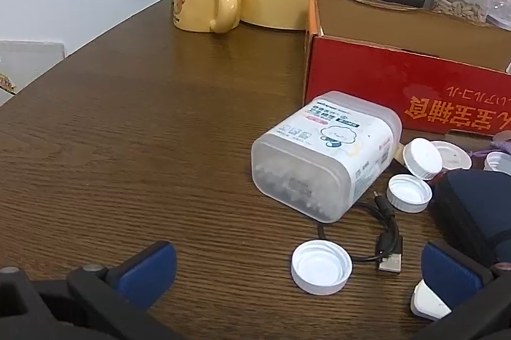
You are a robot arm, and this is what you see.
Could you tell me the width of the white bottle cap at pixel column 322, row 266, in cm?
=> Looks like 3.1 centimetres.
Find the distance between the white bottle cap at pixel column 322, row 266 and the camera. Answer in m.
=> It's roughly 0.188 metres from the lens.
